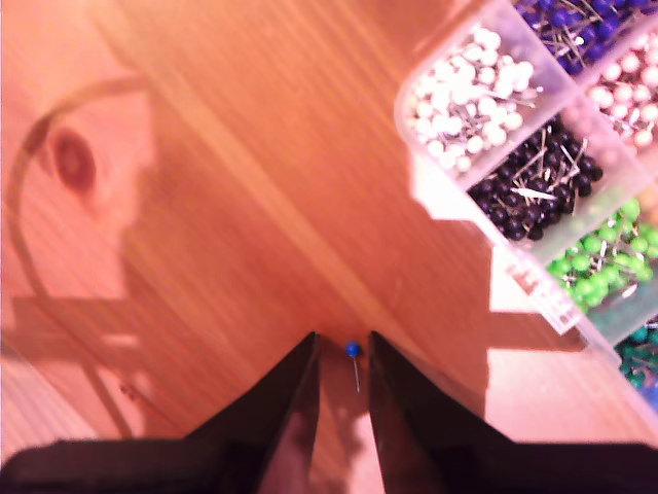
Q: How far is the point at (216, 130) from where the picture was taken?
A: The z-distance from the camera to the point at (216, 130) is 4.9 inches.
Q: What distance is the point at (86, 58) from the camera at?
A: The point at (86, 58) has a depth from the camera of 4.9 inches.
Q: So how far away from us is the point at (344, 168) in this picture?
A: Judging by eye, the point at (344, 168) is 4.9 inches from the camera.
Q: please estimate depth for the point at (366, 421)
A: Seen from the camera, the point at (366, 421) lies at a depth of 5.4 inches.
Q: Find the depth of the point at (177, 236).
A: The camera is separated from the point at (177, 236) by 5.2 inches.
